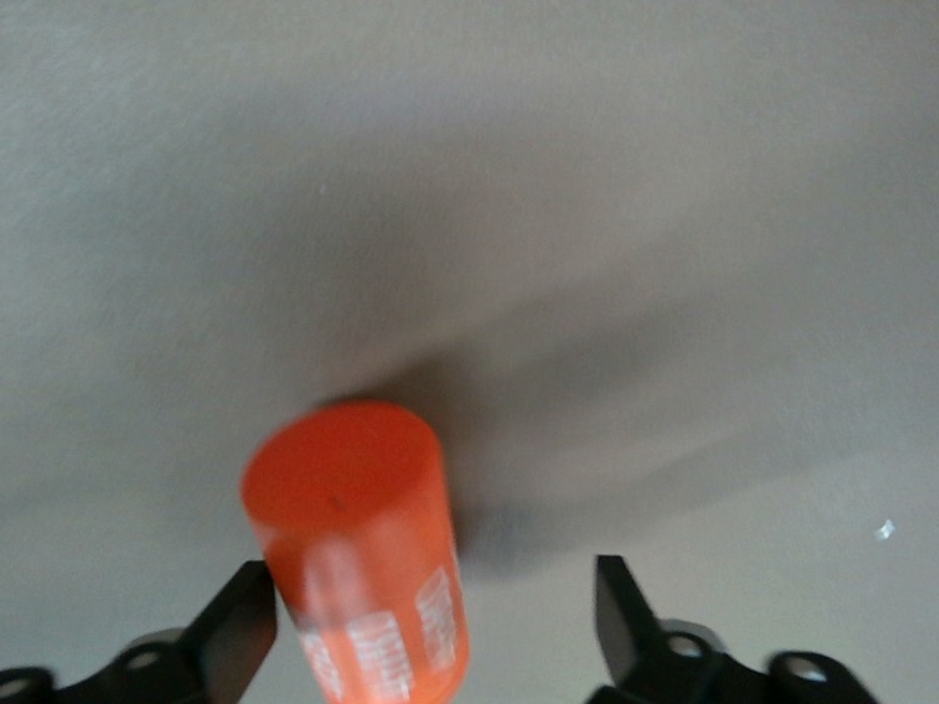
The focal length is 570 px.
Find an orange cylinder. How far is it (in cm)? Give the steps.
Position in the image: (344, 492)
Endpoints: (272, 570), (453, 544)
Size in the image = √((453 - 272)² + (570 - 544)²) = 183 px
Actual size ≈ 4.2 cm
Depth = focal length · actual size / size in the image = 570 · 4.2 / 183 = 13.1 cm
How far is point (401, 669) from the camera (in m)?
0.136
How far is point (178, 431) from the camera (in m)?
0.151
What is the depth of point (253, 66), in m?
0.105
